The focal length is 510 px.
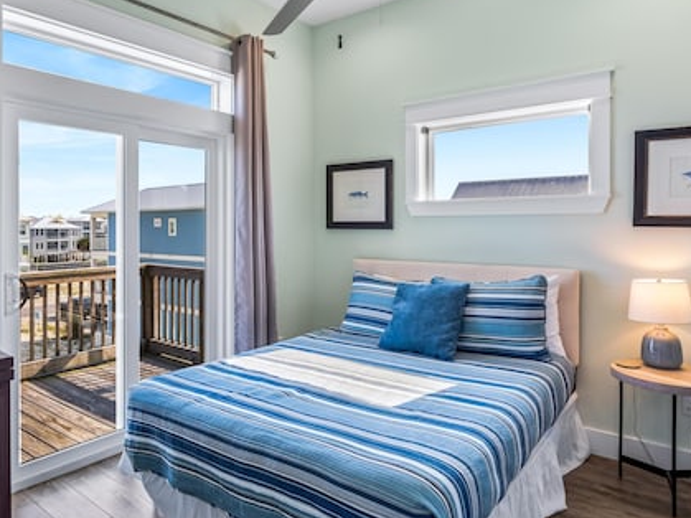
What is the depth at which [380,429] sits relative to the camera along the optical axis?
189 centimetres

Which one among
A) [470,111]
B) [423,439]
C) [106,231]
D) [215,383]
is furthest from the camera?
[470,111]

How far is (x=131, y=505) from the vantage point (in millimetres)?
2460

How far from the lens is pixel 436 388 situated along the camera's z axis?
7.75 ft

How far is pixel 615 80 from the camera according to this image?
3026mm

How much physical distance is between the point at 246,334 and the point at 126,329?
2.71 ft

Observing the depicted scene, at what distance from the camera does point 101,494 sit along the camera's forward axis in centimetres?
256

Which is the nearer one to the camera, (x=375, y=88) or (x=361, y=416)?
(x=361, y=416)

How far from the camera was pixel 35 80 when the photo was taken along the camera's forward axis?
244 cm

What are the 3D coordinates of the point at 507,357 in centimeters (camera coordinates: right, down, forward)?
(88, 53, 295)

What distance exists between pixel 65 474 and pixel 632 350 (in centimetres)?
325

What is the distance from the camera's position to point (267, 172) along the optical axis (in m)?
3.64

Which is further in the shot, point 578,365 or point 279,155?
point 279,155

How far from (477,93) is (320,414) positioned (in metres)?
2.46

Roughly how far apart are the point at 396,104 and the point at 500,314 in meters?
1.76

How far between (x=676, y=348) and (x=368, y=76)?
8.75ft

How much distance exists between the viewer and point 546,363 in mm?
2868

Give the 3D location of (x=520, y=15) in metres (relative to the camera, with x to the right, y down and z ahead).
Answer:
(1.11, -1.57, 3.29)

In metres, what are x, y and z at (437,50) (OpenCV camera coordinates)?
(0.65, -1.49, 3.61)

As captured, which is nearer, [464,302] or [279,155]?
[464,302]

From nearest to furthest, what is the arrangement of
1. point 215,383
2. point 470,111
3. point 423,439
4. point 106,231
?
point 423,439 < point 215,383 < point 106,231 < point 470,111

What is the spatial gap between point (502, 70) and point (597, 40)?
0.56 metres

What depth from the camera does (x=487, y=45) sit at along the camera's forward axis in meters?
3.42
